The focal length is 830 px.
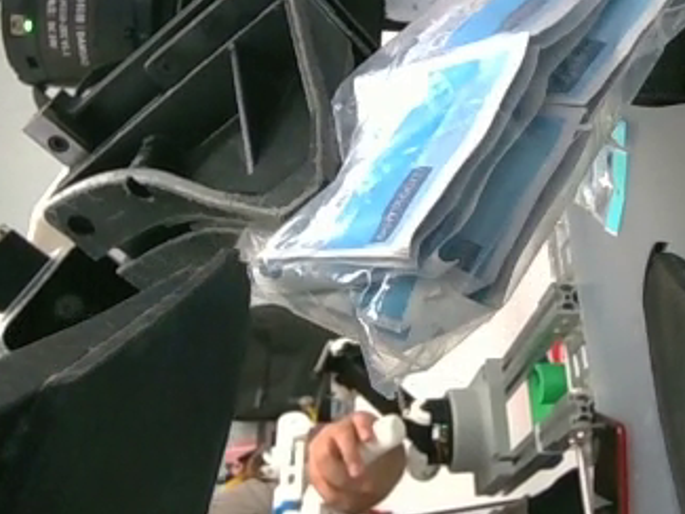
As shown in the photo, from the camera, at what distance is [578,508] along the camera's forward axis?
1018mm

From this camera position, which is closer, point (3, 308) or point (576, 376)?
point (3, 308)

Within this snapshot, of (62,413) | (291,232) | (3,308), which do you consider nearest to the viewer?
(62,413)

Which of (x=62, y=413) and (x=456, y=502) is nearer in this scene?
(x=62, y=413)

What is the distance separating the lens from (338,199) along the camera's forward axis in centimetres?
15.6

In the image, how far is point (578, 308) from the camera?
861mm

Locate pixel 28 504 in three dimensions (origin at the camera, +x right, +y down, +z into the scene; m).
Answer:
(-0.028, 0.022, 0.085)

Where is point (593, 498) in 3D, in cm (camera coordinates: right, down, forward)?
(23.3, 22.4, 77.0)

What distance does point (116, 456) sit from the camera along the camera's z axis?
0.336 feet

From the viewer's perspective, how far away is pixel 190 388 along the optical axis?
124 mm

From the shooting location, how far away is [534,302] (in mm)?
1025

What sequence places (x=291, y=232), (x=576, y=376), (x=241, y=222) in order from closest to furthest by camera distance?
(x=291, y=232), (x=241, y=222), (x=576, y=376)

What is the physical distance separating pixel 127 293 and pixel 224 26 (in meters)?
0.110

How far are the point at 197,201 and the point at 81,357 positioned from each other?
0.110m

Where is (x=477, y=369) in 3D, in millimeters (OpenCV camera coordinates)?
(194, 160, 1194)

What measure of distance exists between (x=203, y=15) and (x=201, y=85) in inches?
0.74

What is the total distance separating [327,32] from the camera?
0.685 feet

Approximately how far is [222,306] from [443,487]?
1.178 m

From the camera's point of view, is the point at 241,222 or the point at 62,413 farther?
the point at 241,222

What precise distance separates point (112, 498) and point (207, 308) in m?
0.035

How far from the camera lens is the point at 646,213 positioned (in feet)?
2.235

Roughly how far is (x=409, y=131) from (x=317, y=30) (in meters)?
0.065

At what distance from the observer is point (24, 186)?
2.664m
